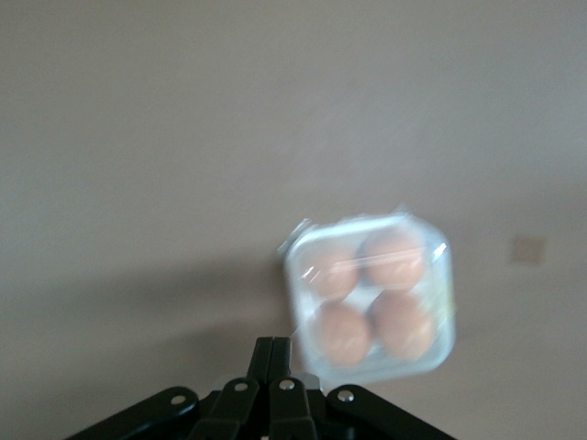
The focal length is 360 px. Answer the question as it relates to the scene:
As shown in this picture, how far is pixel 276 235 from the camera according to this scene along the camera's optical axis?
0.914ft

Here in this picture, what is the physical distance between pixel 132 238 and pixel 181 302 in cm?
6.1

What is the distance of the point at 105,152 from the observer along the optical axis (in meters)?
0.267

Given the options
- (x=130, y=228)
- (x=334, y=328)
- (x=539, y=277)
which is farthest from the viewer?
(x=539, y=277)

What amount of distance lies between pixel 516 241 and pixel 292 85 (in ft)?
0.736

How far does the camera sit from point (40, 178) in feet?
0.868

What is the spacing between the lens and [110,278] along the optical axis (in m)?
0.271

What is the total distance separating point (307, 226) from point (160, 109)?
14.3 centimetres

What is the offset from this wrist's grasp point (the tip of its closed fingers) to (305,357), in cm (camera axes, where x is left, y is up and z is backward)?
(-1.8, -4.5, -12.0)

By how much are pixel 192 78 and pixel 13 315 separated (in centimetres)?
22.6

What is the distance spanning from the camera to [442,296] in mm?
291

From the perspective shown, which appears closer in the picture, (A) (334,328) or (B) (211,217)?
(A) (334,328)

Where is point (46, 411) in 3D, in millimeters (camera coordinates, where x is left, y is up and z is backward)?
(193, -144, -272)

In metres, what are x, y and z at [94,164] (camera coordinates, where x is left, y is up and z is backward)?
(0.152, 0.045, -0.267)

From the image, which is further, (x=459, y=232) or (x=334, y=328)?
(x=459, y=232)

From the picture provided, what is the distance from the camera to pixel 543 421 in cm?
30.3

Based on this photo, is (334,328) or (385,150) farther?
(385,150)

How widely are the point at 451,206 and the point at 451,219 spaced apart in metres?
0.010

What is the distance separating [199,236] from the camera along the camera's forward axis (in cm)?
27.5

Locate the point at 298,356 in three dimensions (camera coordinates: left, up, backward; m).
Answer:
(-0.002, -0.106, -0.285)

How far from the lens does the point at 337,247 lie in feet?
0.881

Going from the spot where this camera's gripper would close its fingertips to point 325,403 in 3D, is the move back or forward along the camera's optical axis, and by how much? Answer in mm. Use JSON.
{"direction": "back", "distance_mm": 51}

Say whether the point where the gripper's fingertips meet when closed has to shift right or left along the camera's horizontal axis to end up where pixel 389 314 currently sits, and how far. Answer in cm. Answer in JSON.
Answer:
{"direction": "right", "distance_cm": 7.6}

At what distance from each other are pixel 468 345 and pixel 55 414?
334mm

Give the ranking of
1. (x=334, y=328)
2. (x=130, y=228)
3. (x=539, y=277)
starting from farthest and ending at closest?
1. (x=539, y=277)
2. (x=130, y=228)
3. (x=334, y=328)

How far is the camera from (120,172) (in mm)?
268

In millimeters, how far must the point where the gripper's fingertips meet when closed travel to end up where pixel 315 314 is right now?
97
